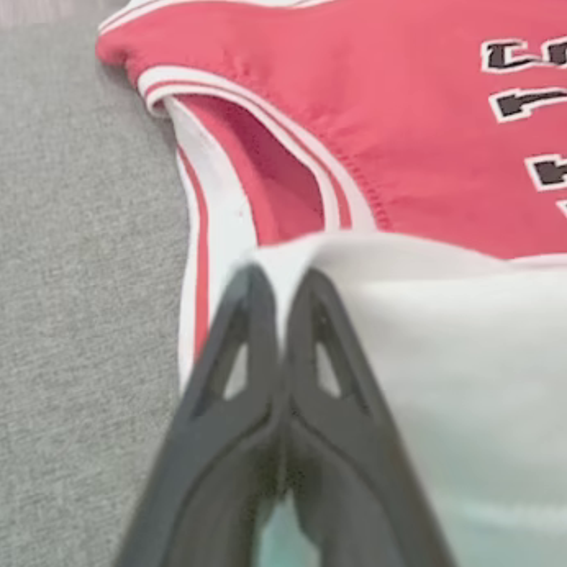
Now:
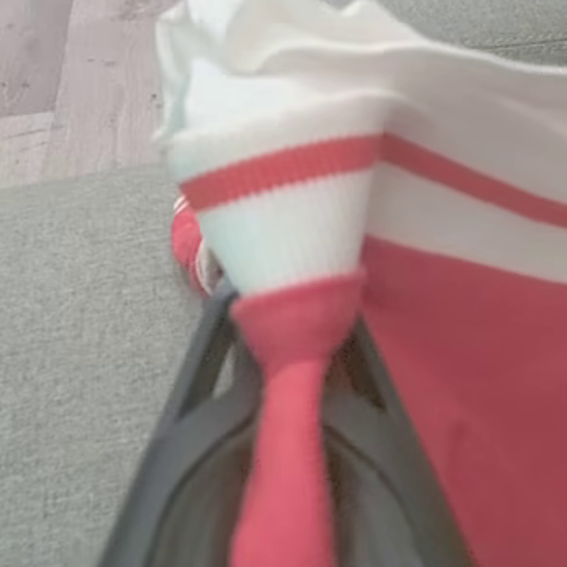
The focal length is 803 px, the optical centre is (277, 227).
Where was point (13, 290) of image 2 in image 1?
out of view
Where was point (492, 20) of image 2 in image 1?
out of view
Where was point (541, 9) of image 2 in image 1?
out of view
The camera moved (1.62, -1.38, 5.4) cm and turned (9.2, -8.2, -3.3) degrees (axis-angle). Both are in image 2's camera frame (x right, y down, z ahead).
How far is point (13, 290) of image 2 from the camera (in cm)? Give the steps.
Match in image 1: out of view, so can't triangulate
Depth by eye ≈ 25.2 cm
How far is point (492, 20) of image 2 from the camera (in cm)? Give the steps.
Match in image 1: out of view, so can't triangulate
Depth by eye ≈ 48.2 cm
